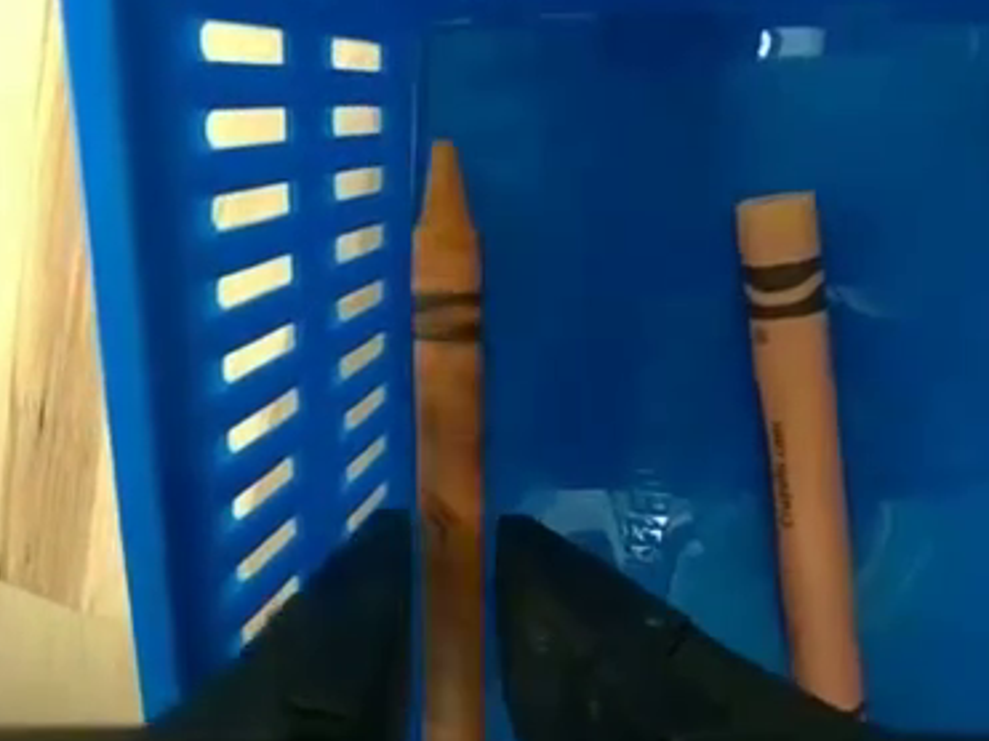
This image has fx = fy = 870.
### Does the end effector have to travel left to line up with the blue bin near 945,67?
No.

